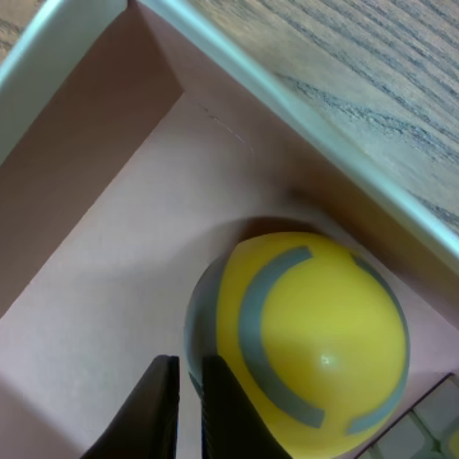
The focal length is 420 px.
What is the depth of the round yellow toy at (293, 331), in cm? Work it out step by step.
True span ≈ 5.7 cm
Edges: (208, 268), (394, 407)
Span in pixels = √((394 − 208)² + (407 − 268)²) = 232 px
Depth = focal length × true span / span in pixels = 420 × 5.7 / 232 = 10.3 cm
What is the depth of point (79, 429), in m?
0.160
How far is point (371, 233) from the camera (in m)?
0.115
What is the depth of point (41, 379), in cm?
15.9
